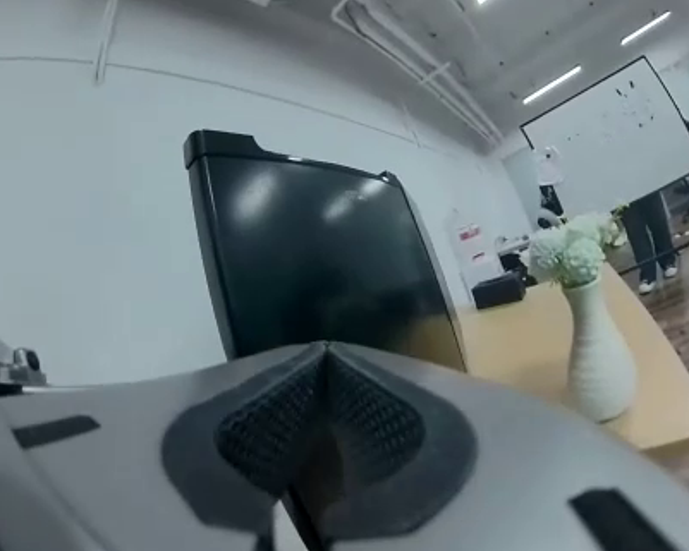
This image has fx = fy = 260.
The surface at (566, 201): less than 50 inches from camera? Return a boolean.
False
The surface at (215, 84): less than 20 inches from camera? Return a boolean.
False
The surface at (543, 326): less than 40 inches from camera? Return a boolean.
True
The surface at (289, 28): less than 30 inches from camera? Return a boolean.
False
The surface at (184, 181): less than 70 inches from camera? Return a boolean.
True
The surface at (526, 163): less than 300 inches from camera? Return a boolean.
True
